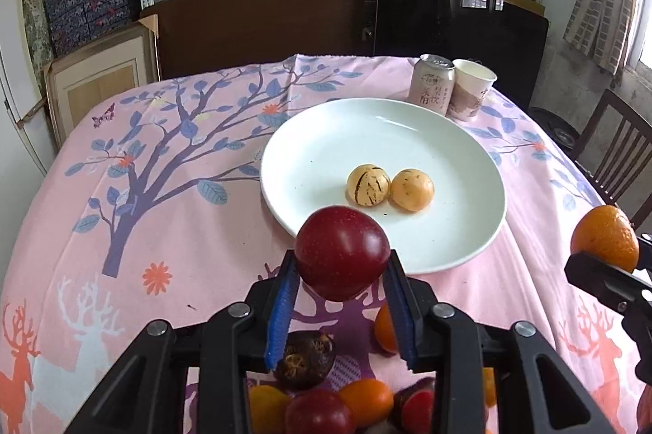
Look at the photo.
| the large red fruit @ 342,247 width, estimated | 3.5 cm |
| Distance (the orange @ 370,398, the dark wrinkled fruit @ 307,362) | 4.7 cm |
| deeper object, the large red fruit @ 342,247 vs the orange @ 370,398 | the orange |
